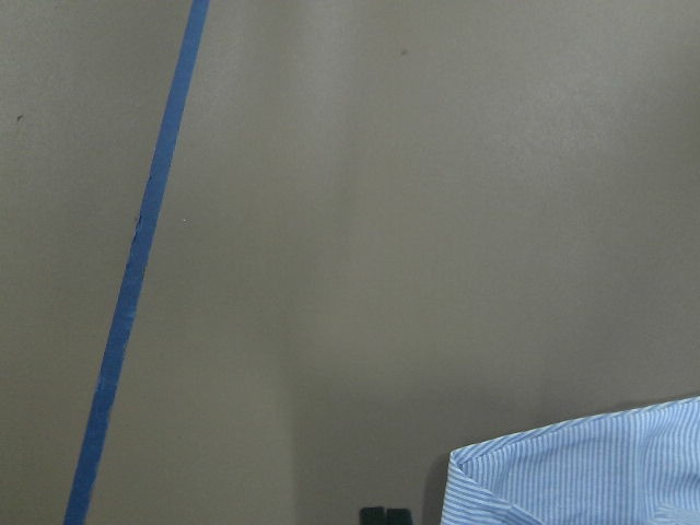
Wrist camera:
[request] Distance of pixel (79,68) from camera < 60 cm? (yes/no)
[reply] yes
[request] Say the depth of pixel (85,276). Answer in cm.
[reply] 25.6 cm
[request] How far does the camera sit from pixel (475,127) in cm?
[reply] 28.1 cm
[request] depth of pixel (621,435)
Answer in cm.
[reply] 24.5 cm
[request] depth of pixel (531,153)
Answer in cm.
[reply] 27.9 cm
